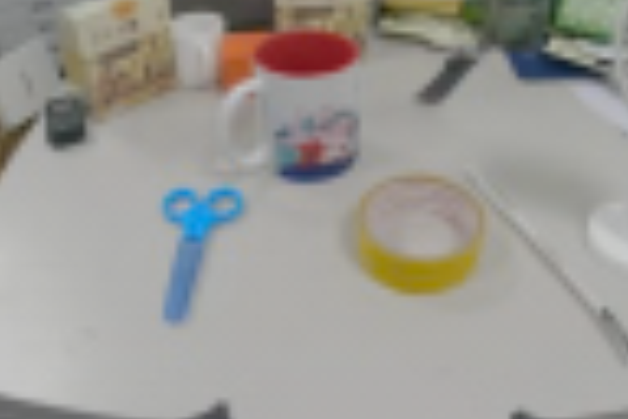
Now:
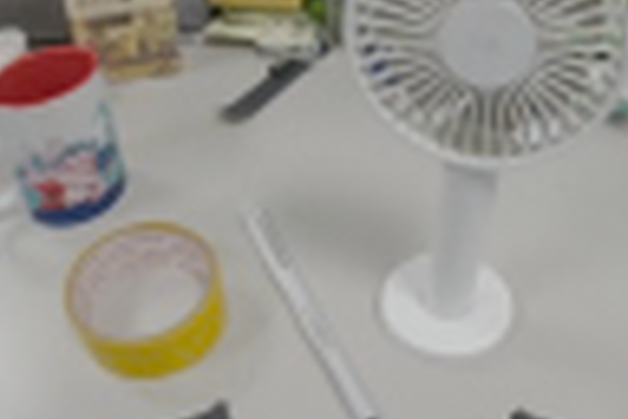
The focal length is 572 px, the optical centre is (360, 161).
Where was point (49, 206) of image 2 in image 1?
[303, 163]
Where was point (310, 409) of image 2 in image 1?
[557, 306]
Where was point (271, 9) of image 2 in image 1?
[434, 12]
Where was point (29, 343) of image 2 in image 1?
[312, 272]
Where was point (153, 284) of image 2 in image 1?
[411, 224]
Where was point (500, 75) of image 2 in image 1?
out of view
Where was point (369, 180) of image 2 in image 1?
[551, 151]
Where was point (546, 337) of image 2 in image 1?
out of view
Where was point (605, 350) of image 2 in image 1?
out of view
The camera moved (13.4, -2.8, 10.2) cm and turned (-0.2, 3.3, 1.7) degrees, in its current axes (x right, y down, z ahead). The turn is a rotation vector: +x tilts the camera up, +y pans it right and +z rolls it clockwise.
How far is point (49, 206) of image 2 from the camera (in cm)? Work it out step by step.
Same point in image 1: (303, 163)
Lens distortion: too large to triangulate
Depth ≈ 33.3 cm
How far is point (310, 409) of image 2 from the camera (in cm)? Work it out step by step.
Same point in image 1: (557, 306)
Lens distortion: too large to triangulate
Depth ≈ 25.3 cm
